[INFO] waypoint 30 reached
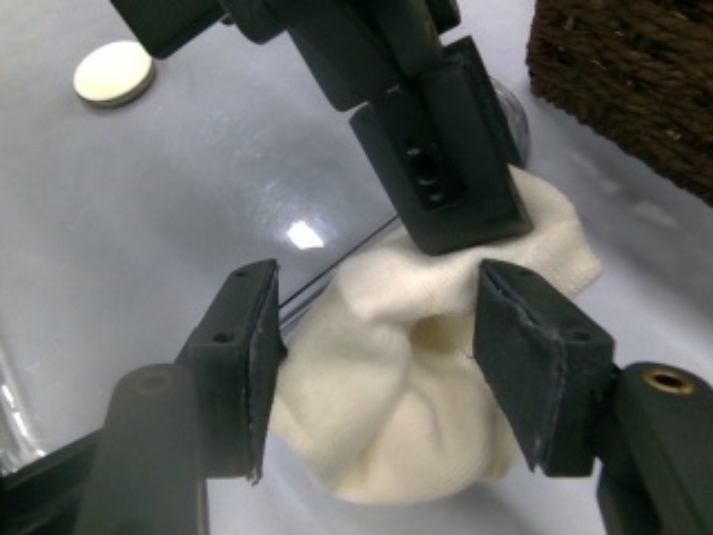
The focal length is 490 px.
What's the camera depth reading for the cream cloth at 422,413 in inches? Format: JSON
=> {"result_in": 4}
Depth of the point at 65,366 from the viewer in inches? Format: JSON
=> {"result_in": 6}
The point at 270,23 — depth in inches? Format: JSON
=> {"result_in": 3}
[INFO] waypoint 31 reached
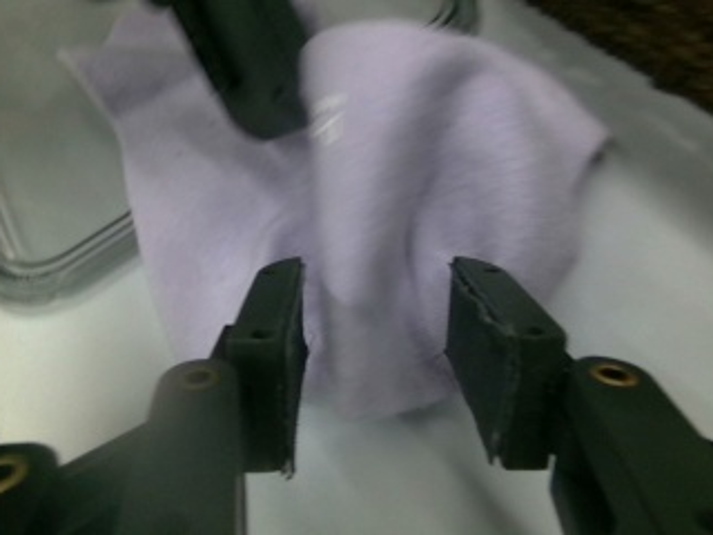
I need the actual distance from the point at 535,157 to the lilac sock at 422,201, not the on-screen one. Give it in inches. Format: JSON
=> {"result_in": 1}
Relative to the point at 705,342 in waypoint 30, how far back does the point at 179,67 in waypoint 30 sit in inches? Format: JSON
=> {"result_in": 3}
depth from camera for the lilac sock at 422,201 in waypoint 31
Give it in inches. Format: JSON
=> {"result_in": 4}
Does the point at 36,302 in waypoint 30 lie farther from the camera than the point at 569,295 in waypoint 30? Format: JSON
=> {"result": true}
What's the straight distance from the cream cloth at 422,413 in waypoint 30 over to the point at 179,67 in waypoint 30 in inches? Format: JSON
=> {"result_in": 7}
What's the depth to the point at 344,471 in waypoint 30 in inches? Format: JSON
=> {"result_in": 4}
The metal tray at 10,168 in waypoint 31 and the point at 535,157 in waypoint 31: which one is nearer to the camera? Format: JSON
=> {"result": "point at 535,157 in waypoint 31"}
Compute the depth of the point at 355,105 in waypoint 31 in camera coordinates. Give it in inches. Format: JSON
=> {"result_in": 3}
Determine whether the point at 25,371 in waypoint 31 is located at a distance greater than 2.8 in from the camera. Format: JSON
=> {"result": true}
